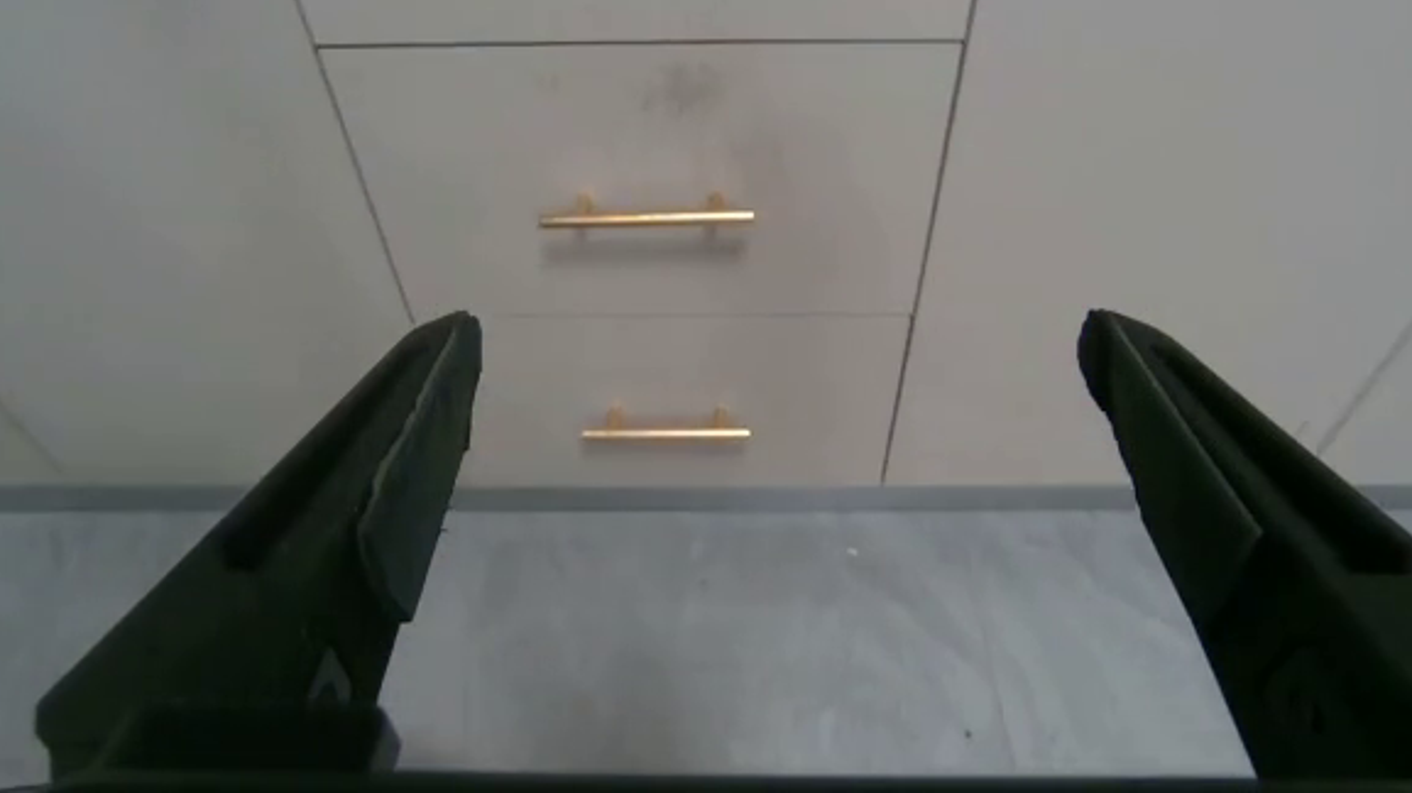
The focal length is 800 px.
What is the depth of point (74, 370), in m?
0.76
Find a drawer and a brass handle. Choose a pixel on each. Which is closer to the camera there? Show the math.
Drawer: pixel (497, 130), depth: about 55.0 cm
Brass handle: pixel (720, 429), depth: about 77.8 cm
Compare the depths: 55.0 < 77.8
Answer: drawer
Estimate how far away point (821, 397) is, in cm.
75.7
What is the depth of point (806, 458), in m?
0.83
